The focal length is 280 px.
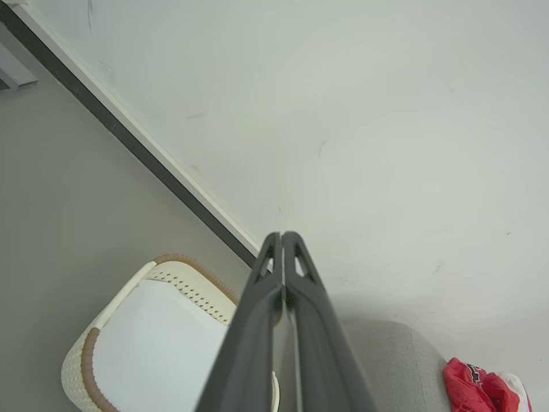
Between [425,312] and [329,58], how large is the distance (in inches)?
28.45

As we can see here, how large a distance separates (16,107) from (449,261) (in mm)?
986

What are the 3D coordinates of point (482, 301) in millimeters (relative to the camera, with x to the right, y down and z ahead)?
(566, 260, 727)

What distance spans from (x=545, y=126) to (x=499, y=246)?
28.2 centimetres

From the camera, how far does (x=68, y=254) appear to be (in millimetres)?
466

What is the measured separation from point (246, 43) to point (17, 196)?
1.538 ft

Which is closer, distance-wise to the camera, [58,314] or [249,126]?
[58,314]

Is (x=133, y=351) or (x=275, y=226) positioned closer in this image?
(x=133, y=351)

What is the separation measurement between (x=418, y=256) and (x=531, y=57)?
0.448 metres

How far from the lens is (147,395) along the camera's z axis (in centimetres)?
39.3

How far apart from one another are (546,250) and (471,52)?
493 millimetres

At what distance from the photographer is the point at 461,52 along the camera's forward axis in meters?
0.458

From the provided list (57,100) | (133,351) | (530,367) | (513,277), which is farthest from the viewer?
(530,367)

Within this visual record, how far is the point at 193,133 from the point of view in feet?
2.054

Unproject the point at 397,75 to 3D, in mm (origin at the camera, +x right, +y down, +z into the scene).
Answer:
(217, -230, 495)

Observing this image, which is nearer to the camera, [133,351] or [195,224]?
[133,351]

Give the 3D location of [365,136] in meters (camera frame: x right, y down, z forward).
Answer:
(0.182, -0.139, 0.560)

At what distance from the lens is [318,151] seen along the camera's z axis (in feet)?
1.952

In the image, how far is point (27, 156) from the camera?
0.490 meters

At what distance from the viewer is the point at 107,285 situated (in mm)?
491

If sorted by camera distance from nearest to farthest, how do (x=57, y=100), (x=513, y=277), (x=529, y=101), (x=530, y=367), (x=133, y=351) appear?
(x=133, y=351) → (x=529, y=101) → (x=57, y=100) → (x=513, y=277) → (x=530, y=367)

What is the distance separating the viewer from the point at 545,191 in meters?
0.546

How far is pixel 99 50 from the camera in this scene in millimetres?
568
